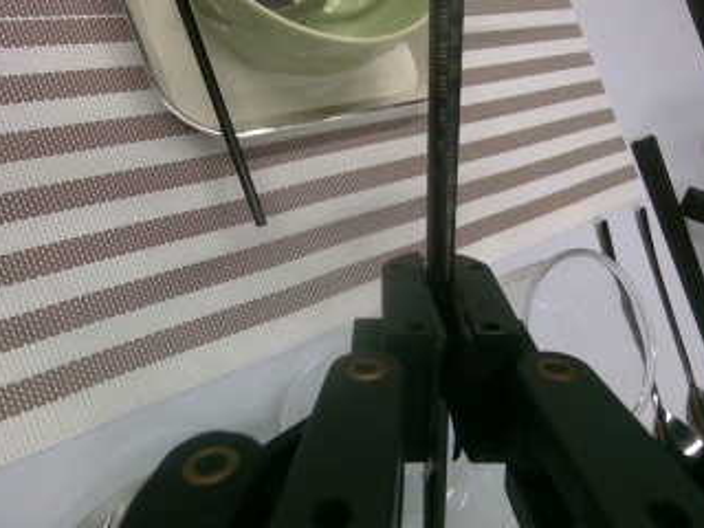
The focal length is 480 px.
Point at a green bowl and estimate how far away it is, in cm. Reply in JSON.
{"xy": [322, 47], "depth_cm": 17.9}
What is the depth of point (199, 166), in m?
0.211
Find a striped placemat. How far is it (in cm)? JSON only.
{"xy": [111, 291], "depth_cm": 18.7}
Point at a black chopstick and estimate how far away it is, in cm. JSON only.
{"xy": [207, 71], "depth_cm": 19.5}
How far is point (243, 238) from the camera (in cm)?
21.4
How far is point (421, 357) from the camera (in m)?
0.080
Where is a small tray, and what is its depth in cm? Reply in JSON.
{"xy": [287, 104], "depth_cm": 23.1}
